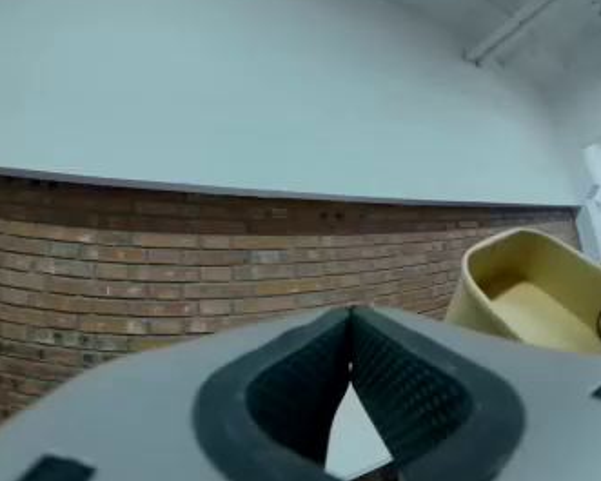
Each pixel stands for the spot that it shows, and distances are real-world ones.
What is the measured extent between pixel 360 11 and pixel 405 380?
1932 mm

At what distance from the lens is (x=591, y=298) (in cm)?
12.7

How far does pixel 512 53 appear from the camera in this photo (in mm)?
1845

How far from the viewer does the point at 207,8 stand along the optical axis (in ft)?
3.125

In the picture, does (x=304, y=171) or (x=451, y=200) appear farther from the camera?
(x=451, y=200)

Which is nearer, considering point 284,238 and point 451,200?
point 284,238

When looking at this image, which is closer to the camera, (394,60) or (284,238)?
(284,238)

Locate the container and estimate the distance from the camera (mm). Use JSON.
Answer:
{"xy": [543, 296], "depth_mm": 155}

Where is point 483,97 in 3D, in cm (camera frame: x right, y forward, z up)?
(141.7, 162.4, 107.1)

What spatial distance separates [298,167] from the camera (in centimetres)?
101.6

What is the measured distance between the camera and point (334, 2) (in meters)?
1.239

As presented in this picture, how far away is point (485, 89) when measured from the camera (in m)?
1.670

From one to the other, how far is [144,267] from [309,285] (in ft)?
1.978

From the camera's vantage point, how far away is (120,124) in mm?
810

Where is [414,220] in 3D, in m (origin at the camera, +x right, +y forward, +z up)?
(0.585, 1.333, 0.089)

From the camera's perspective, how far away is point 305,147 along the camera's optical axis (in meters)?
1.037

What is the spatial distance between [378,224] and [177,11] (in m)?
1.340

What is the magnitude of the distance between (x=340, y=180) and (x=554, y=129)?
3.060 meters
